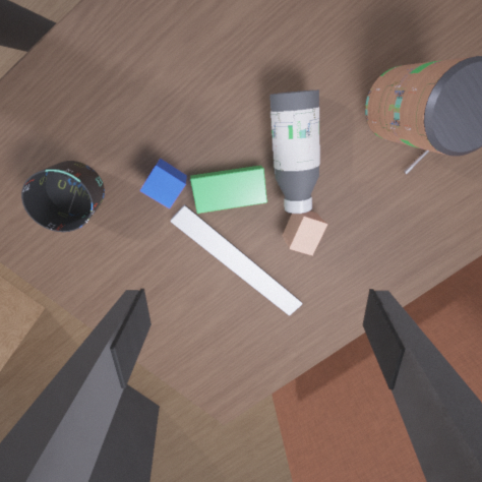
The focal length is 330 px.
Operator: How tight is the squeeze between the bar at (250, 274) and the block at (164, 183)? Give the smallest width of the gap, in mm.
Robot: 15 millimeters
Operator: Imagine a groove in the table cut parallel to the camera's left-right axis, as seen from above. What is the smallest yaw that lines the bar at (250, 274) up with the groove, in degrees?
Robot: 45 deg
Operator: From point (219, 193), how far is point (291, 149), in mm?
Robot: 89 millimeters
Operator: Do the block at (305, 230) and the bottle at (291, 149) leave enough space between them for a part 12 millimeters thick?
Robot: No
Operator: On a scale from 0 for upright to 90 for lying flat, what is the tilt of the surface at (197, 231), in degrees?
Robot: 90 deg
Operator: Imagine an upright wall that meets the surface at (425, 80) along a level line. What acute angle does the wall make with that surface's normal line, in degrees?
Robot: 90 deg
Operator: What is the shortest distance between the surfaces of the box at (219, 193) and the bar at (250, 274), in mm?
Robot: 5 millimeters
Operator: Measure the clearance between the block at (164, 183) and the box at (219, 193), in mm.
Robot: 4 millimeters
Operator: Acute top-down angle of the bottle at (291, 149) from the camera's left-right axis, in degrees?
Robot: 84 deg
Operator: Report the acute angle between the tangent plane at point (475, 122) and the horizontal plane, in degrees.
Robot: 0 deg
